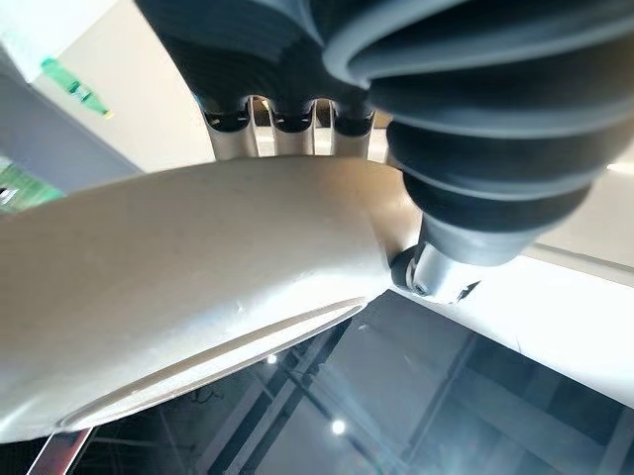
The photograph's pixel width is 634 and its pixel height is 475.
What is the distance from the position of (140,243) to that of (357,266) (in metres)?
0.060

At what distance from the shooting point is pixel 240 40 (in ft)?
0.231

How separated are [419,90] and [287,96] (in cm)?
4.8

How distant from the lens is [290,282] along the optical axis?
0.287 ft

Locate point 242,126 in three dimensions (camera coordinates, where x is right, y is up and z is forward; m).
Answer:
(-0.028, 0.045, 0.107)

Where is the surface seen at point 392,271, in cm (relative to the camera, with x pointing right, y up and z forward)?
(2.5, -0.5, 11.2)

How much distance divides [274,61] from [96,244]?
6.0cm

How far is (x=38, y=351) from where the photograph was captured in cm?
6.8

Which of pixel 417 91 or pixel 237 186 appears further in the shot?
pixel 237 186

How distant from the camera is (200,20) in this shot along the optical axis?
66 millimetres

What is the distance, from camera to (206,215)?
77 millimetres

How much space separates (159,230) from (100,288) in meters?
0.018

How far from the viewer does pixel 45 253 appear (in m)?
0.067

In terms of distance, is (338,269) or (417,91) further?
(338,269)

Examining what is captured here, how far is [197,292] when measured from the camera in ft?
0.251

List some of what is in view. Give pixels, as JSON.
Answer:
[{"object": "plate", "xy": [179, 287]}]

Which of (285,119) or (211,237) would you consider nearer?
(211,237)

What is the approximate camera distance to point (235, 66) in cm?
7.8
